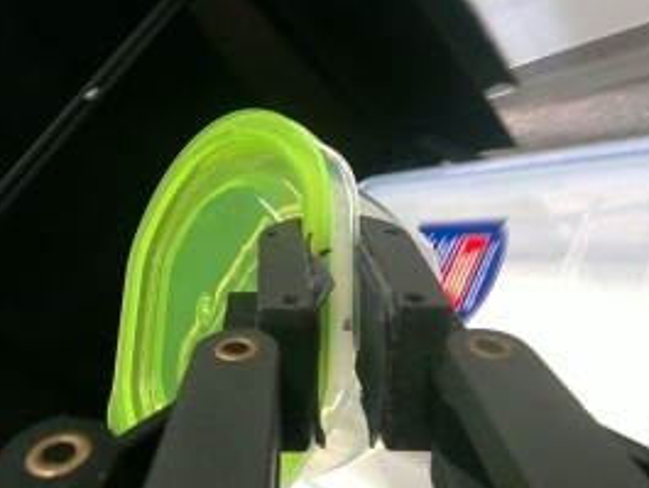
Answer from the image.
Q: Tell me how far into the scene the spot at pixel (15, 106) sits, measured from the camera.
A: 1.000 metres or so.
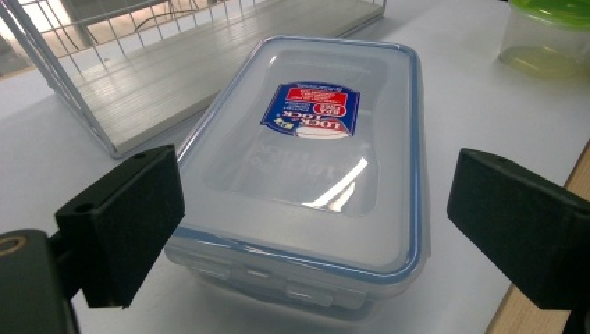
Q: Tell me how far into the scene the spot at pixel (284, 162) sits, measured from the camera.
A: 0.153 metres or so.
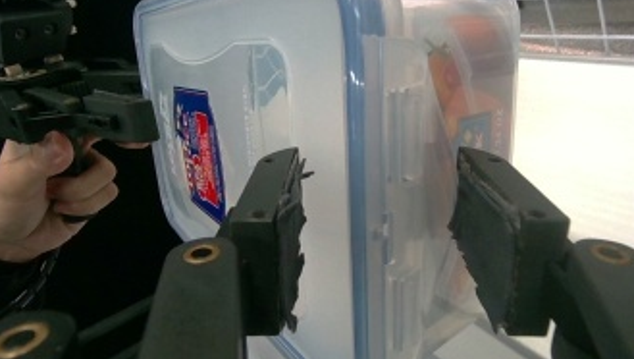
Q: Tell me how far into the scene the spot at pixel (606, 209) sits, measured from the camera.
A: 0.350 metres or so.
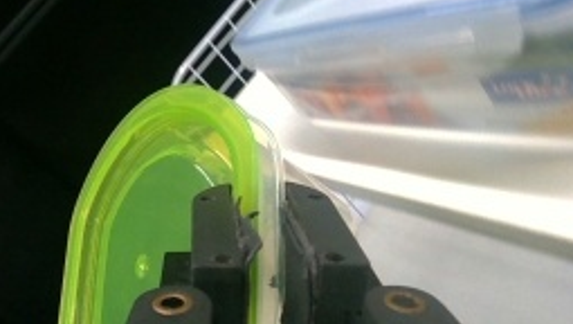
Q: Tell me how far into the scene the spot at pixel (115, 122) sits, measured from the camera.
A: 1.204 metres or so.
